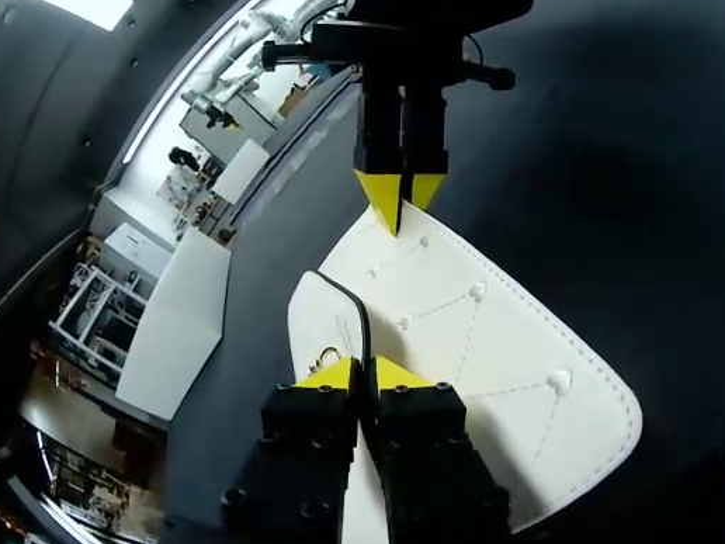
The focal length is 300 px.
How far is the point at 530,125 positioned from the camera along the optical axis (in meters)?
0.211

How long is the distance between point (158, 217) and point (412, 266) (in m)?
5.924

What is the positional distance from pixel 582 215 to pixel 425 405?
0.502ft

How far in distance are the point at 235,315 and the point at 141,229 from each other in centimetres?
527.5

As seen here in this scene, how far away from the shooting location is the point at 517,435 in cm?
7.6

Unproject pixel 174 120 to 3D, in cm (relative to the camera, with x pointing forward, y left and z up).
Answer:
(396.1, 331.3, 261.8)

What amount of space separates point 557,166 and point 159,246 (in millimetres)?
5671

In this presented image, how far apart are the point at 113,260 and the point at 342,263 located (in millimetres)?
4868

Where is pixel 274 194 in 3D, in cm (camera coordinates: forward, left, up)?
(79.6, 24.9, 21.7)

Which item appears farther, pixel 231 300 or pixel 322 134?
pixel 322 134

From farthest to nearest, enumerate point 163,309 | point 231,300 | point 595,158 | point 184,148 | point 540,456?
point 184,148 → point 231,300 → point 163,309 → point 595,158 → point 540,456

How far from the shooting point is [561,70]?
0.674 feet

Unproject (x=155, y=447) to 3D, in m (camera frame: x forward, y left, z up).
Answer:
(2.696, 2.716, -2.371)

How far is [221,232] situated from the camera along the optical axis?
16.404 feet

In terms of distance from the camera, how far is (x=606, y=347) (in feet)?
0.341

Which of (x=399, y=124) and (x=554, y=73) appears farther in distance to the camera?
(x=554, y=73)

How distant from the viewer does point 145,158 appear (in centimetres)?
402.6

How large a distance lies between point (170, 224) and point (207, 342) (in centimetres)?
547.4

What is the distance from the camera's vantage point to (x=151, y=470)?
2.395 meters

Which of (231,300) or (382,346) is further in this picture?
(231,300)

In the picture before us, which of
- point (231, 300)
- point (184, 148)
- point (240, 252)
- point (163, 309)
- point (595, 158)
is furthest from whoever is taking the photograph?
point (184, 148)

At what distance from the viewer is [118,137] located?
11.369 feet

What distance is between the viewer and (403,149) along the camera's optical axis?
0.156 meters
